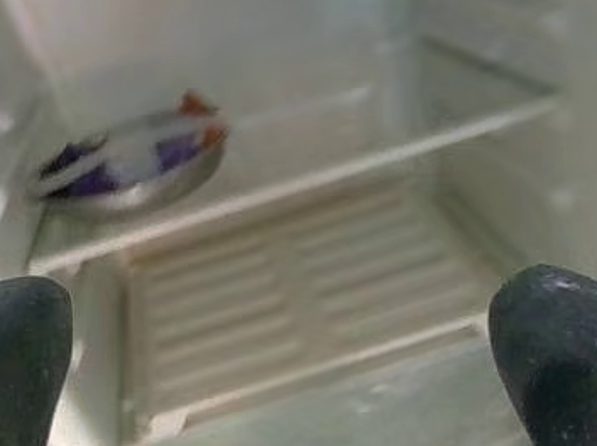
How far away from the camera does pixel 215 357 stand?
59.1 centimetres

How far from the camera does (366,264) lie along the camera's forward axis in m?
0.658

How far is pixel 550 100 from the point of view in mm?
492

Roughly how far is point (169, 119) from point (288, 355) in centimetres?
21.7

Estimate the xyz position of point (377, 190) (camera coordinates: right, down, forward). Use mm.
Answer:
(87, -36, 776)

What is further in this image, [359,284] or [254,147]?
[359,284]

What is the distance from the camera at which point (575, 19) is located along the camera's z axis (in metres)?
0.459

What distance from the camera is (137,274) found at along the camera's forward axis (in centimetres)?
73.8

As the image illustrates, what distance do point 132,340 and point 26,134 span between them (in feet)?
0.703

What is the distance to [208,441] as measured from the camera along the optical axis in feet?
1.849

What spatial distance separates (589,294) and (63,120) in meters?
0.663

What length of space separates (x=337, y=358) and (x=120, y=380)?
0.195 meters

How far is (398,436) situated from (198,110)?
13.22 inches

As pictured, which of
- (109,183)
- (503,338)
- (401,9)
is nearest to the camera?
(503,338)

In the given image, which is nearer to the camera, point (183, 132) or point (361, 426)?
point (183, 132)

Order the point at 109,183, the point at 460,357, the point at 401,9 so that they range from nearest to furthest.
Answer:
the point at 109,183
the point at 460,357
the point at 401,9

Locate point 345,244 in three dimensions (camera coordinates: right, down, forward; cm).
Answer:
(4.6, 2.2, 69.4)

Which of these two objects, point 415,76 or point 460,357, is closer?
point 460,357

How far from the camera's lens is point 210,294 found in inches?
26.49

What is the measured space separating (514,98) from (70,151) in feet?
1.173

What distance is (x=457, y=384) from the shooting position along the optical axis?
59.7cm

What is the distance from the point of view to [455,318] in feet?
1.865

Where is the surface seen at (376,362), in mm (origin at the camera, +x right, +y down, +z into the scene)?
(63, 115, 564)
